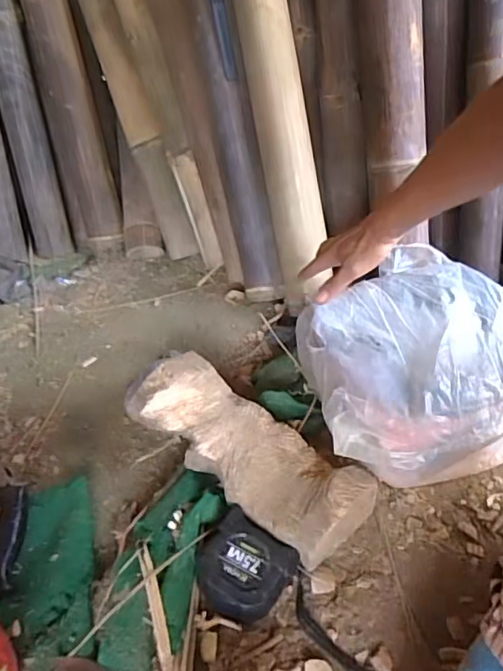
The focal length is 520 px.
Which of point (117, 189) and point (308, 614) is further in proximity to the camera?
point (117, 189)

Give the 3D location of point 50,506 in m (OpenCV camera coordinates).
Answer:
(-0.226, 0.192, 0.584)

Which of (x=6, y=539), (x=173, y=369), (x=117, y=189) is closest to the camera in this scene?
(x=6, y=539)

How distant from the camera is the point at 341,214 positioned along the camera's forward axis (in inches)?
32.30

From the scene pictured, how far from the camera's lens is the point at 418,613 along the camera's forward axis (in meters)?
0.470

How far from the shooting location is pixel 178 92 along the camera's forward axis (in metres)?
0.877

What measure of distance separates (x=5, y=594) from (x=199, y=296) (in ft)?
1.830

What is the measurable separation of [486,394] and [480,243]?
1.187 ft

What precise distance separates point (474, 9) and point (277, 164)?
1.127 feet

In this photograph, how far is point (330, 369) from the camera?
1.932 feet

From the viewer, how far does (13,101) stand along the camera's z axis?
96.8 cm

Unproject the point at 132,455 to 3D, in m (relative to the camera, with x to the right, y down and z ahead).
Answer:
(-0.150, 0.152, 0.656)

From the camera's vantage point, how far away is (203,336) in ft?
2.748

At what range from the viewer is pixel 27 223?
3.584 feet

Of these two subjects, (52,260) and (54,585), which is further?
(52,260)

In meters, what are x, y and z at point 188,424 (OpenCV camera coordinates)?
(-0.074, 0.104, 0.604)

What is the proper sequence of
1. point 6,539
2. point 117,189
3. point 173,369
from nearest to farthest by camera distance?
point 6,539 → point 173,369 → point 117,189

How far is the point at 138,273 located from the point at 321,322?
53.4 cm

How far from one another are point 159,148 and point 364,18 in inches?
16.01

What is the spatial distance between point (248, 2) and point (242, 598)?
75.9cm

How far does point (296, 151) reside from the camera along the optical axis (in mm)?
805

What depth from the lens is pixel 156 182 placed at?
993 mm

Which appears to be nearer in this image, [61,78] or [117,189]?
[61,78]
